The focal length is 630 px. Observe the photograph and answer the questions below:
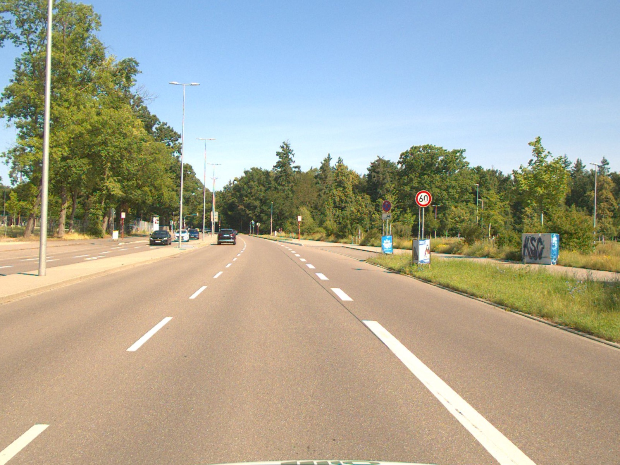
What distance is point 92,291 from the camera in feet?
48.5

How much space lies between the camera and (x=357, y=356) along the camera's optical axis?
786 centimetres

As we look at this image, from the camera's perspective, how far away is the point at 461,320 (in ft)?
37.8

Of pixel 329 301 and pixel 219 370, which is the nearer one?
pixel 219 370

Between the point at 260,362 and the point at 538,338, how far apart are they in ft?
15.6

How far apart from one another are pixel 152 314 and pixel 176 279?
25.5 ft

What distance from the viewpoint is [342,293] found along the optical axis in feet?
50.8

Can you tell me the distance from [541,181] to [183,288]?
24.4 meters

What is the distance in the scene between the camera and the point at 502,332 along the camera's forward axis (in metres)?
10.3

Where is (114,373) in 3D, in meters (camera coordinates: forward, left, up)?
(6.68, 2.09, -1.44)

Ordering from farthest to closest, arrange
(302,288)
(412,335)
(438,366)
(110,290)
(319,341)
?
(302,288), (110,290), (412,335), (319,341), (438,366)

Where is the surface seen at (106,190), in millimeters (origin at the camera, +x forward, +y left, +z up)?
(76553, 25026, 4892)

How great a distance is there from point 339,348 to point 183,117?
42334mm

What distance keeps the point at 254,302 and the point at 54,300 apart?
426 cm

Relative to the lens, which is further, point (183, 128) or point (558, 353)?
point (183, 128)

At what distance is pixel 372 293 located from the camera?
15752mm

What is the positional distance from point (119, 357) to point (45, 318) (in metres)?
3.63

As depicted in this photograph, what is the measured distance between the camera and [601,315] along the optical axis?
11.3 meters

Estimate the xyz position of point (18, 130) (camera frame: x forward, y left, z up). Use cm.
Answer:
(5451, 2565, 860)

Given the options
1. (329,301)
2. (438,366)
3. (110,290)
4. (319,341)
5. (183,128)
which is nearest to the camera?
(438,366)

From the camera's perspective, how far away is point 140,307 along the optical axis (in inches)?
478

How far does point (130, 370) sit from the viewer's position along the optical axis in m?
6.75

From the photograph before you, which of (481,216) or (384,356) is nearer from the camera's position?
(384,356)
